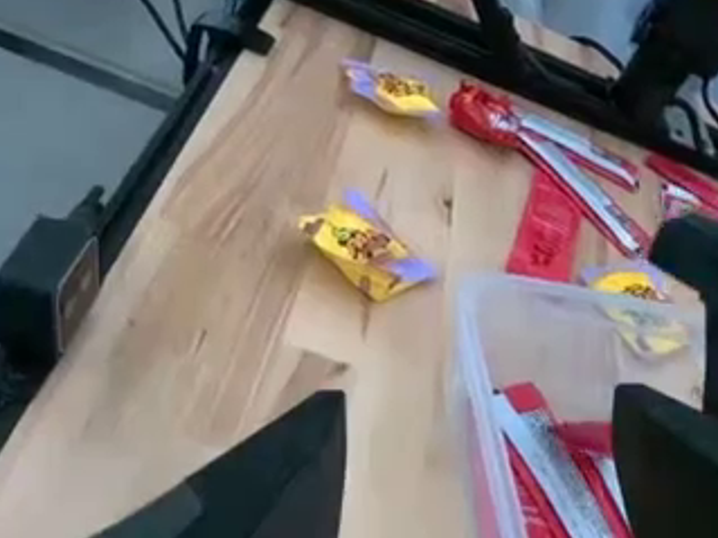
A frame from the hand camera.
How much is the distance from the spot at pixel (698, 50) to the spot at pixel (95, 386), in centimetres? Best guess: 54.6 centimetres.
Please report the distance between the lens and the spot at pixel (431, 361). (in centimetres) Depth: 41.7 centimetres.
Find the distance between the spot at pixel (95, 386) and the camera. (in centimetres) 33.8 centimetres or so.
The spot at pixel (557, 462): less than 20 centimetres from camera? No
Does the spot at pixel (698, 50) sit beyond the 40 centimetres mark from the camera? Yes
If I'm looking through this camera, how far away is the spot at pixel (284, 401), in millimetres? About 365 millimetres from the camera.
